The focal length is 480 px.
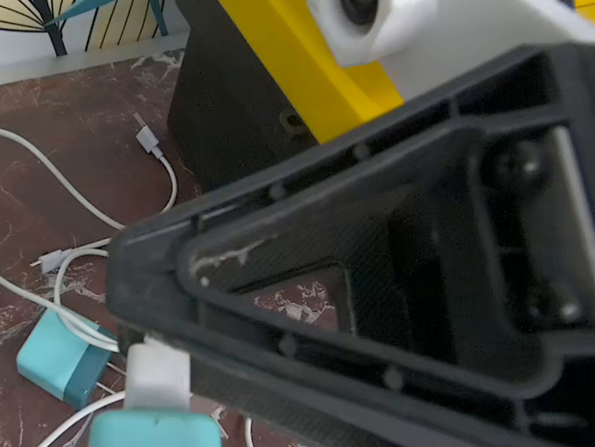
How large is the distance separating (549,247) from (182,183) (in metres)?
0.31

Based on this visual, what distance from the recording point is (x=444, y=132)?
0.09 meters

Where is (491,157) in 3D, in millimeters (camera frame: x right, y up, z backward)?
(30, 10, -94)

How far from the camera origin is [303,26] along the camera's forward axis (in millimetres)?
251

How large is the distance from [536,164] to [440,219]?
0.02 m

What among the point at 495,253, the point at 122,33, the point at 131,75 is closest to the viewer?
the point at 495,253

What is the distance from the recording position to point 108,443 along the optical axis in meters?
0.08

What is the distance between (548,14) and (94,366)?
0.746 ft

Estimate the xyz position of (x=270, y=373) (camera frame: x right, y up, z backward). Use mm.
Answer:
(-5, -22, -77)

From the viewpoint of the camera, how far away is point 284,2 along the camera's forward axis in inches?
10.08

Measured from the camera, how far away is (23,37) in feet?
1.22

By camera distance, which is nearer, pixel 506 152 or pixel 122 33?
pixel 506 152

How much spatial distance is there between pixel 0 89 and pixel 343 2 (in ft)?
0.99

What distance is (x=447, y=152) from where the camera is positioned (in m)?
0.09

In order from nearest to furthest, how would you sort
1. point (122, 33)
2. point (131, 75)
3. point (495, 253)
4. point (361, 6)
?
point (495, 253), point (361, 6), point (131, 75), point (122, 33)

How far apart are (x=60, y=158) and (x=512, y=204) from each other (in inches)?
12.50

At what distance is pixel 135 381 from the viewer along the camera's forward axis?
3.61 inches

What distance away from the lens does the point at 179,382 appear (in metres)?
0.09

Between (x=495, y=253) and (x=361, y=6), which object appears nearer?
(x=495, y=253)

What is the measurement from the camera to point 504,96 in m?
0.10

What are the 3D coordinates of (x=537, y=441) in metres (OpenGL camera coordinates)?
(0.029, -0.027, -0.073)

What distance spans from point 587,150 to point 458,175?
0.66 inches

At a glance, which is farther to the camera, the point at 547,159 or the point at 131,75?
the point at 131,75
